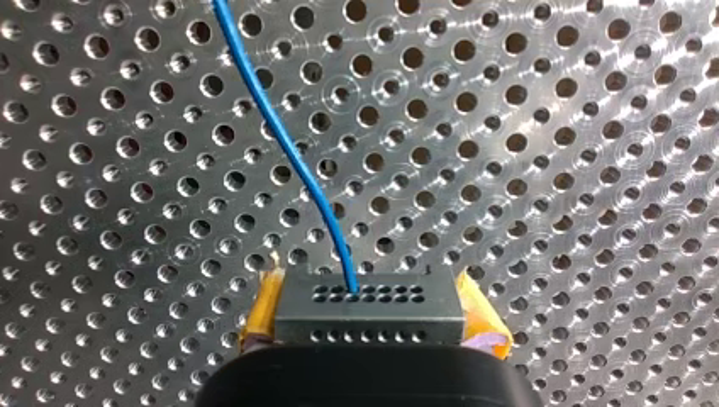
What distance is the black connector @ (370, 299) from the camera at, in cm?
11.6cm
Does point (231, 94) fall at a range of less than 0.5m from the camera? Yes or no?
yes
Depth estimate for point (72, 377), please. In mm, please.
256mm
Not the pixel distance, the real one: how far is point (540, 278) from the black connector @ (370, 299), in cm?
15.4cm
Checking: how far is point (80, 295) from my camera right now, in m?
0.239m
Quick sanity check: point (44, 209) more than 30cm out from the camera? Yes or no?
no
